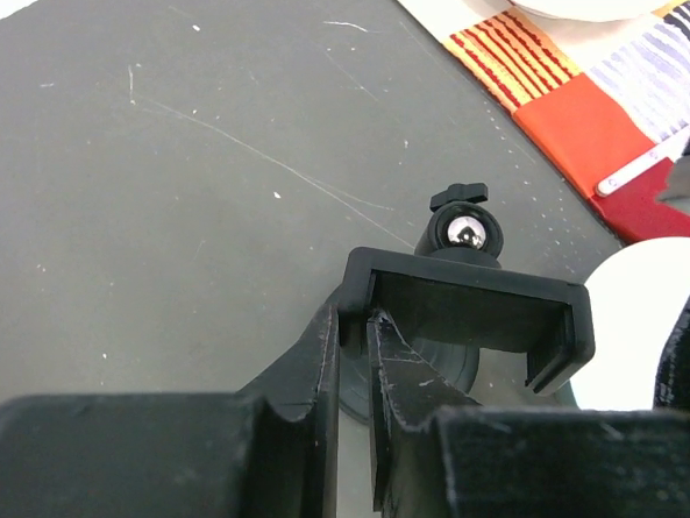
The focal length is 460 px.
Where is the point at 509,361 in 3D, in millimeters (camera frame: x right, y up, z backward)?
(116, -72, -317)

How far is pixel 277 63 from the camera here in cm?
39.9

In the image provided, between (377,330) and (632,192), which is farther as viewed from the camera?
(632,192)

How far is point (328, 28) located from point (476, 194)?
312mm

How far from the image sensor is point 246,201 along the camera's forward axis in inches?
14.06

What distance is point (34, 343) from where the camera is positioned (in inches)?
12.72

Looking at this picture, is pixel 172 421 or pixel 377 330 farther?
pixel 377 330

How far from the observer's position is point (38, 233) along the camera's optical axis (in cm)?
35.0

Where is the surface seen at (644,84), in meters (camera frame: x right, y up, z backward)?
(0.261, 0.152, -0.386)

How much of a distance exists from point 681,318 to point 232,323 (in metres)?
0.293

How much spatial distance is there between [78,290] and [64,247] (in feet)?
0.123

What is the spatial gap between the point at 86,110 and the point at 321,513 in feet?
1.347

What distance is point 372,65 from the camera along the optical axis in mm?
398

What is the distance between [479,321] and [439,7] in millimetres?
373

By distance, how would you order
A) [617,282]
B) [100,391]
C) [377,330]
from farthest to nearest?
[100,391]
[617,282]
[377,330]

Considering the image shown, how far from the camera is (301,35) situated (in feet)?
1.340

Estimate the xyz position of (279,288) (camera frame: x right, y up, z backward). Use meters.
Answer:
(-0.048, -0.021, -0.335)

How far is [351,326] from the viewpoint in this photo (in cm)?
13.3

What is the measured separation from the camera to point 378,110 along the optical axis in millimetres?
383

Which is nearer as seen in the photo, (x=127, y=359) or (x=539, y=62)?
(x=127, y=359)

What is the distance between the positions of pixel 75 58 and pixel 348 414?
38.3 cm

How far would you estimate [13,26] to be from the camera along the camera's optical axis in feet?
1.354

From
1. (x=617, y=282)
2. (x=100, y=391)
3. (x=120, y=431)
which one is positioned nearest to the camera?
(x=120, y=431)
